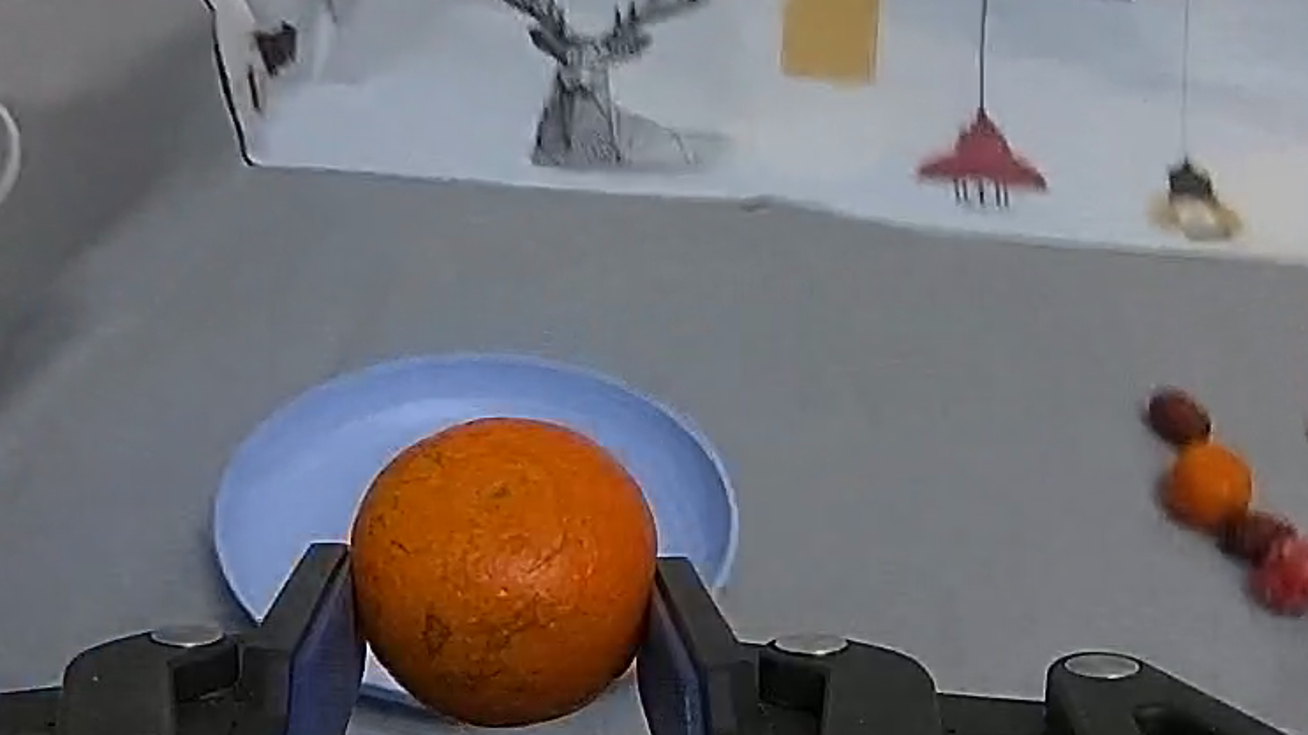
need width of the large orange at pixel 499,552 approx. 0.030 m
From the camera's point of view, which is nearer: the large orange at pixel 499,552 or the blue plate? the large orange
